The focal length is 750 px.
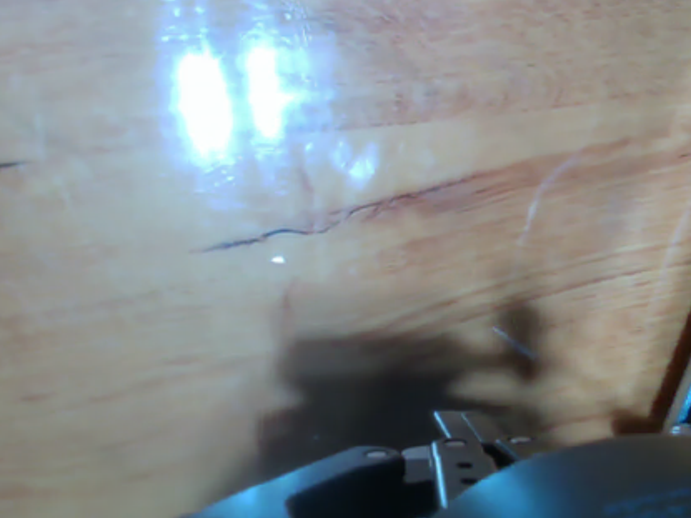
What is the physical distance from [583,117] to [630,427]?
0.600 feet

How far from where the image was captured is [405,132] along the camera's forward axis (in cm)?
42.0

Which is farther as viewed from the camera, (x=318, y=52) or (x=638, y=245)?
(x=638, y=245)

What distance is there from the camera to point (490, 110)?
1.389ft

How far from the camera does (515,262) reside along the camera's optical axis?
0.432 m

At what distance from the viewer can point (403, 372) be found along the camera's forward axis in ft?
1.414

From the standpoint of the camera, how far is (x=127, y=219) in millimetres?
409

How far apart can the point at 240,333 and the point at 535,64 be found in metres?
0.223

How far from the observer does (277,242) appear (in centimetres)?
41.8

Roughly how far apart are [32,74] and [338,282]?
199 millimetres

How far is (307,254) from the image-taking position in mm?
420

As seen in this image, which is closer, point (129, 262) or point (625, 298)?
point (129, 262)

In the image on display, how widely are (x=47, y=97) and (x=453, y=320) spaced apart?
0.254 meters

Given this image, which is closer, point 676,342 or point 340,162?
point 340,162

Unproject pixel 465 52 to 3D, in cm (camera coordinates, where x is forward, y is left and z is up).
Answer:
(41.9, -6.6, 11.5)

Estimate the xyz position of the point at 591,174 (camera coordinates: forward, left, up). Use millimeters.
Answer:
(432, -140, 48)

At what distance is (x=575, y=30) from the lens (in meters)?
0.424

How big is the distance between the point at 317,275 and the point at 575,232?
0.492 ft

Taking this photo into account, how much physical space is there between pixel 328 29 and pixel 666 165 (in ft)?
0.681

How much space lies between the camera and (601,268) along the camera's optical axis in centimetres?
43.8

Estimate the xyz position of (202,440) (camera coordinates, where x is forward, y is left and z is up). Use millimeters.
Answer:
(423, 81, -102)
